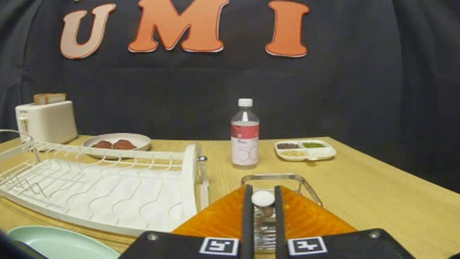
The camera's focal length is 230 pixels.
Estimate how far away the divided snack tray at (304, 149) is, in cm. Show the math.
Actual size ~ 16.7 cm
Edge pixels: (275, 150), (336, 150)
Size in the image = 336 - 275 = 61 px
Depth = focal length * actual size / size in the image = 230 * 16.7 / 61 = 63.0 cm
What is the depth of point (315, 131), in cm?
80.6
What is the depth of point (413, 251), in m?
0.163
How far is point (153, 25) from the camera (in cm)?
70.3
